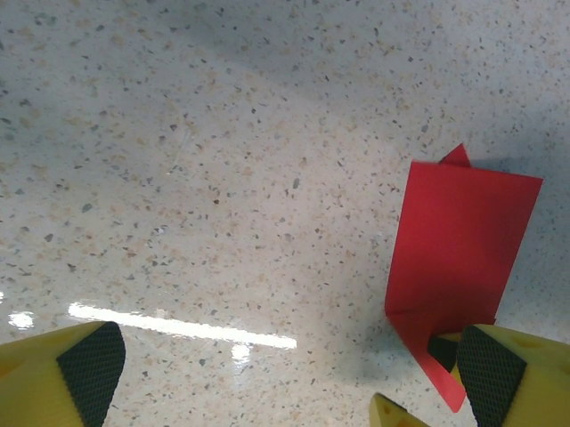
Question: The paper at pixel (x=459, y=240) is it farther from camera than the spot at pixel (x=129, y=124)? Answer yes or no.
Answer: Yes

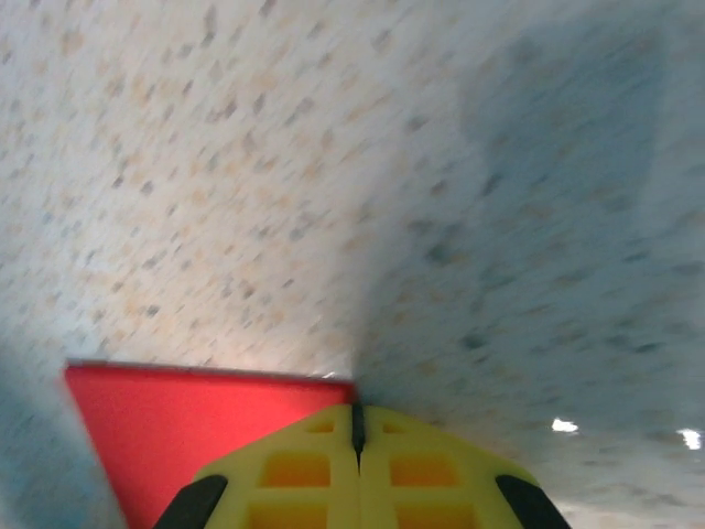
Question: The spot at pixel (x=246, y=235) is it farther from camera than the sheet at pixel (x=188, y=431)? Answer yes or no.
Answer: No

